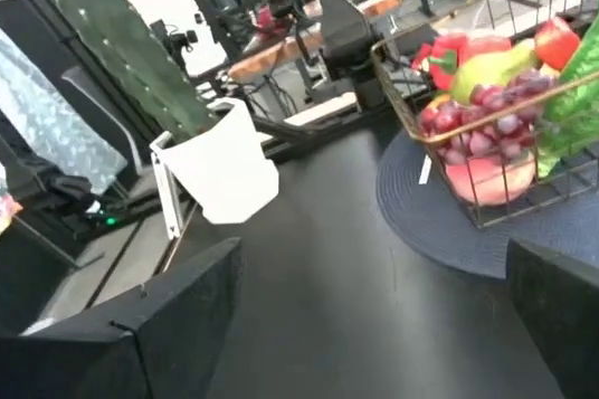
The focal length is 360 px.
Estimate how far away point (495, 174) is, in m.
0.288
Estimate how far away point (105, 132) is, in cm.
325.7
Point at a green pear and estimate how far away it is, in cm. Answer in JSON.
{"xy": [492, 68], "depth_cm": 31.3}
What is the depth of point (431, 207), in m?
0.375
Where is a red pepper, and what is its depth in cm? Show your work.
Location: (557, 40)
Edge pixels: (540, 28), (570, 58)
Span in pixels = sqrt((570 - 540)^2 + (58 - 28)^2) = 42 px
Real span: about 3.5 cm
Depth = focal length * real span / span in pixels = 360 * 3.5 / 42 = 30.0 cm
